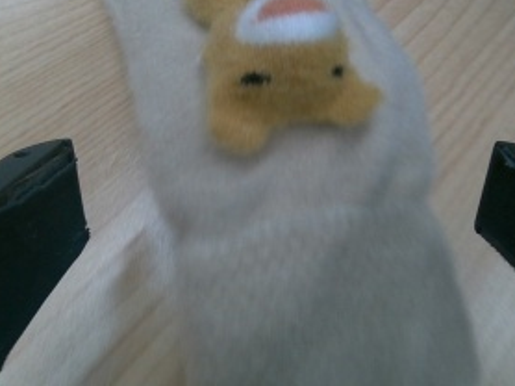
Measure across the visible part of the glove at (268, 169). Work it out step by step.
True size ≈ 10.4 cm
Edges: (156, 195), (428, 134)
Apparent size = √((428 − 156)² + (195 − 134)²) = 279 px
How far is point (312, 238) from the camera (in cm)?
11.0
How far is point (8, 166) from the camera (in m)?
0.07
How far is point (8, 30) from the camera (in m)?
0.15
